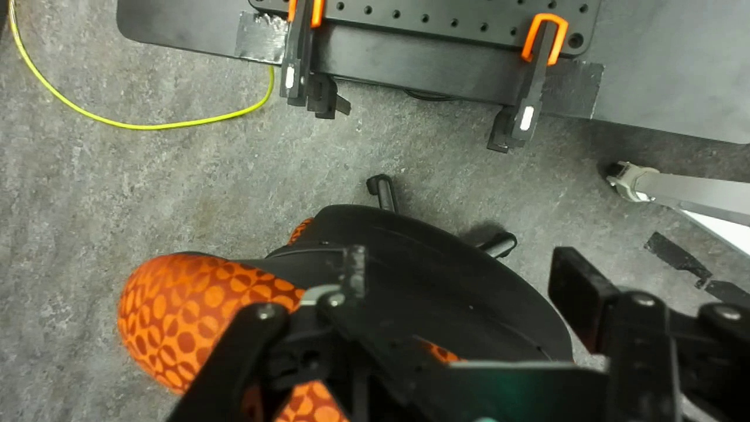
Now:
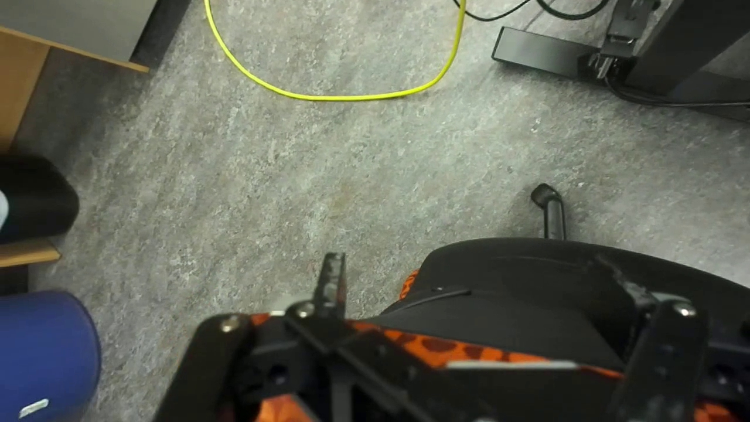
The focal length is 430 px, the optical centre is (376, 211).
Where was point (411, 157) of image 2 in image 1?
[261, 169]
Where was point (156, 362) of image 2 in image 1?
[50, 417]
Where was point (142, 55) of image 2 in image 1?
out of view
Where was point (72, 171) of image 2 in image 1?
out of view
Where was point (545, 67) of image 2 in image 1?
[354, 77]
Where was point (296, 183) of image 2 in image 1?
[158, 211]
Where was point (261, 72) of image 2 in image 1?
[96, 108]
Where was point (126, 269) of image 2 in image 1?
out of view
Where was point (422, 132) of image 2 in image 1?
[266, 145]
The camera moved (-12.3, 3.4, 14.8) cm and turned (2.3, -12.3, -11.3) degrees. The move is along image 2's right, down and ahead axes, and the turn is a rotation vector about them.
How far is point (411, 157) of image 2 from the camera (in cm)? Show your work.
Match in image 1: (261, 169)
Lens distortion: small
Corrected for the turn = (261, 169) rotated by (-2.3, 12.3, 11.3) degrees = (364, 175)
Disparity in x = 364 - 411 = -47 px
Pixels from centre = 364 - 376 = -12 px
Depth = (focal length * move right - pixels from centre * move ahead) / disparity = (430 * (-12.3) - (-12) * 14.8) / (-47) = (-5289 - (-177.6)) / (-47) = -5111.4 / (-47) = 108.8 cm
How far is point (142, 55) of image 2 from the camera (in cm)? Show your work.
Match in image 1: out of view, so can't triangulate
Depth ~ 144.9 cm
